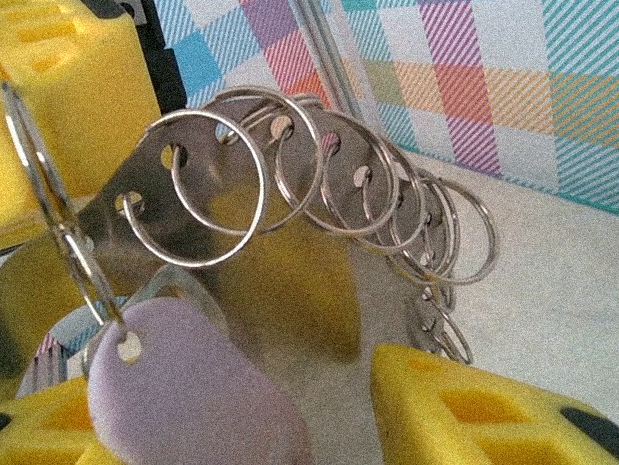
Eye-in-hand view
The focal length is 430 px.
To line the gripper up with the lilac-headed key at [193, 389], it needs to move 1.2 cm left.
